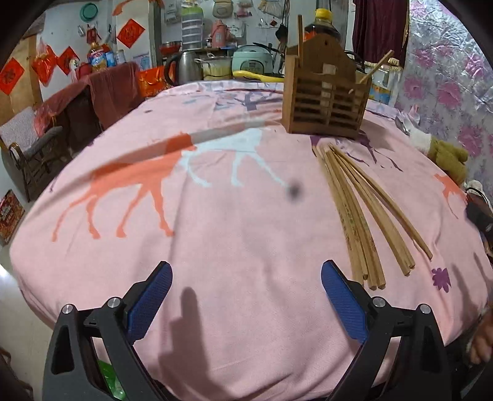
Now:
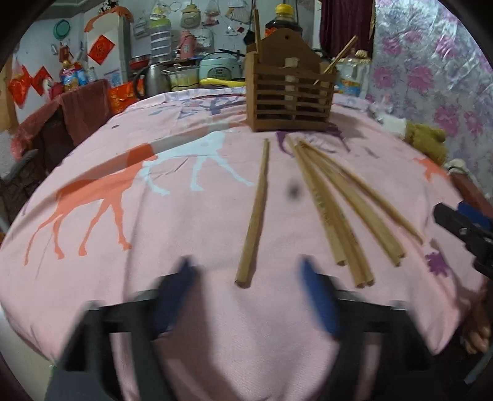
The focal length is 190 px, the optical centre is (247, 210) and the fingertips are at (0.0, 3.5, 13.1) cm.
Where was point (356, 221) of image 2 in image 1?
[375, 230]
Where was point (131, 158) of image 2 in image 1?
[169, 146]
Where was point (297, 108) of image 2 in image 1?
[332, 114]
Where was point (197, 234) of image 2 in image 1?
[238, 228]
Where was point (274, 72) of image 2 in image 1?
[312, 77]
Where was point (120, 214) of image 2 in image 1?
[160, 201]
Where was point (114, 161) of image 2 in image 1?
[152, 147]
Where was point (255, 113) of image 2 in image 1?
[292, 115]
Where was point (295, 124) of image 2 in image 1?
[328, 130]
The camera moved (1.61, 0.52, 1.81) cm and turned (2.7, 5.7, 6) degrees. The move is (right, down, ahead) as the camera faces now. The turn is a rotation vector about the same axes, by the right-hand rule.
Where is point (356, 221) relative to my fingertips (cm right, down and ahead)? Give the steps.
Match in image 1: (375, 230)
Lens distortion: too large to triangulate
Depth by eye ≈ 15.4 cm
Right of the camera ≈ 10.0 cm
Down from the camera ≈ 1.1 cm
From the fingertips = (right, down, depth) − fingertips = (10.0, 1.1, 15.4) − (0.0, 3.5, 13.1) = (10.0, -2.4, 2.3) cm
If I closed now, would that point be between the fingertips? no
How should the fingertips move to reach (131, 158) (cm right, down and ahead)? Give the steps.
Match in image 1: (169, 146)
Lens distortion: too large to triangulate
Depth by eye ≈ 21.8 cm
Right of the camera ≈ -16.0 cm
Down from the camera ≈ -7.1 cm
From the fingertips = (right, down, depth) − fingertips = (-16.0, -7.1, 21.8) − (0.0, 3.5, 13.1) = (-16.0, -10.6, 8.7) cm
If I closed now, would that point be between the fingertips? no
